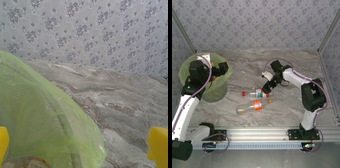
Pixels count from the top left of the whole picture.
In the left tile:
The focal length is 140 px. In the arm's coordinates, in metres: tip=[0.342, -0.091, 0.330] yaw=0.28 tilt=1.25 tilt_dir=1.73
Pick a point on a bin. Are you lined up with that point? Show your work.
Bin: at (31, 103)
Where the gripper would land, going straight down: (63, 153)
Error right in the picture ~ -0.036 m
Error up in the picture ~ 0.055 m
Picture right, in the arm's axes = (cos(yaw), sin(yaw)) = (cos(0.28), sin(0.28)) = (0.961, 0.276)
Picture up, in the arm's axes = (-sin(yaw), cos(yaw)) = (-0.276, 0.961)
Move = error right * picture right + error up * picture up = -0.036 * (0.961, 0.276) + 0.055 * (-0.276, 0.961) = (-0.050, 0.043) m
Target = tip + move = (0.342, -0.091) + (-0.050, 0.043) = (0.292, -0.048) m
Distance to move = sqrt((-0.050)**2 + 0.043**2) = 0.066 m
Lined up (within 0.02 m)? 0.066 >= 0.02, so no
